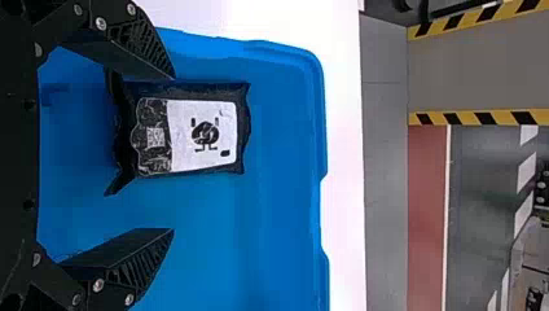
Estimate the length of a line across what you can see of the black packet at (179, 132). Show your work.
Actual size ≈ 11.8 cm
Endpoints: (117, 132), (249, 134)
Apparent size = √((249 − 117)² + (134 − 132)²) = 132 px
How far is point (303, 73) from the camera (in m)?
0.260
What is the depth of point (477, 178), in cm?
354.2
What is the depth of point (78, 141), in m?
0.206
